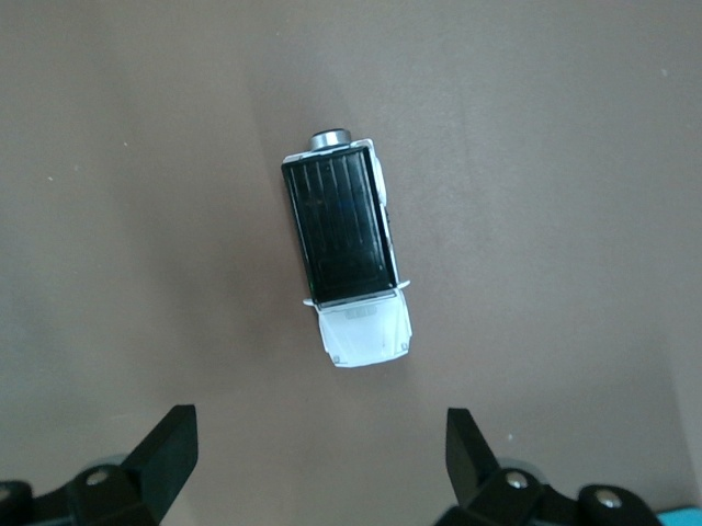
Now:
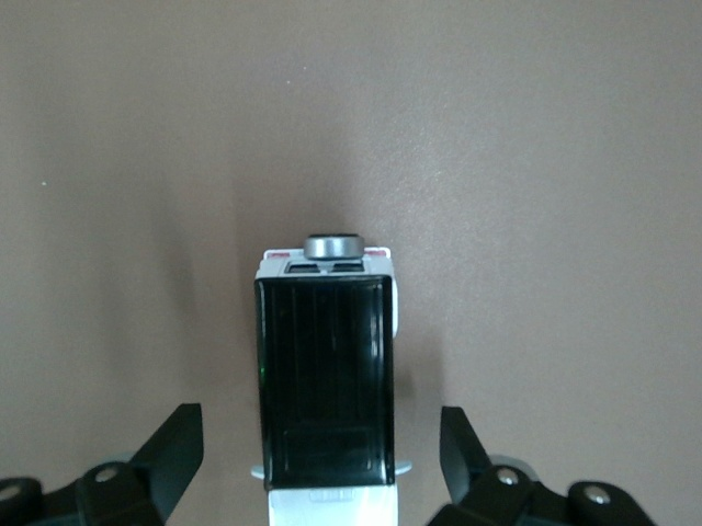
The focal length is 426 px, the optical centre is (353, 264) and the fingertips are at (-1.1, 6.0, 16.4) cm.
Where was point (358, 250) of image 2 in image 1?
[346, 139]
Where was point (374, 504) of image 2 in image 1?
[390, 316]
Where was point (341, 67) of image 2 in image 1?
[313, 14]
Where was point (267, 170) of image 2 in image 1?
[275, 102]
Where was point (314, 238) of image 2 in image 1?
[315, 136]
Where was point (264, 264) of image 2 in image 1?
[285, 160]
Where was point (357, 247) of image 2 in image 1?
[344, 137]
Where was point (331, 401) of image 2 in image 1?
[345, 238]
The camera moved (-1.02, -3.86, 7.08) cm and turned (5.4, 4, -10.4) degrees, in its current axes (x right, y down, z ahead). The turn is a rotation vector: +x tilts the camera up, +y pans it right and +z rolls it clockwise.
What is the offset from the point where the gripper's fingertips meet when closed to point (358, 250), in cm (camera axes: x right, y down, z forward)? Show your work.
In image 1: (346, 139)
Lens distortion: small
With the camera's turn undone = (346, 139) rotated by (-5.4, -4, 10.4) degrees = (335, 179)
Shift in y = 179 - 250 = -71 px
Pixels from centre = 179 - 264 = -85 px
Depth = (focal length * move down - pixels from centre * move ahead) / shift = (426 * (-3.86) - (-85) * 7.08) / (-71) = (-1644.36 - (-601.8)) / (-71) = -1042.56 / (-71) = 14.7 cm
Right of the camera = (x - centre x) * depth / focal length = (358 - 353) * 14.7 / 426 = 0.2 cm
Down from the camera = (y - centre y) * depth / focal length = (250 - 264) * 14.7 / 426 = -0.5 cm
From the fingertips = (right, down, depth) - fingertips = (0.2, -0.5, 14.7) - (-1.1, 6.0, 16.4) = (1.3, -6.5, -1.7) cm
Between the fingers? no
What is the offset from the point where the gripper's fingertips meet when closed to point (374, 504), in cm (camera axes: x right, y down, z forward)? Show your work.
In image 1: (390, 316)
Lens distortion: small
With the camera's turn undone = (390, 316) rotated by (-5.4, -4, 10.4) degrees = (347, 360)
Shift in y = 360 - 504 = -144 px
Pixels from centre = 360 - 264 = 96 px
Depth = (focal length * move down - pixels from centre * move ahead) / shift = (426 * (-3.86) - 96 * 7.08) / (-144) = (-1644.36 - 679.68) / (-144) = -2324.04 / (-144) = 16.1 cm
Right of the camera = (x - centre x) * depth / focal length = (374 - 353) * 16.1 / 426 = 0.8 cm
Down from the camera = (y - centre y) * depth / focal length = (504 - 264) * 16.1 / 426 = 9.1 cm
From the fingertips = (right, down, depth) - fingertips = (0.8, 9.1, 16.1) - (-1.1, 6.0, 16.4) = (1.9, 3.1, -0.3) cm
Between the fingers? no
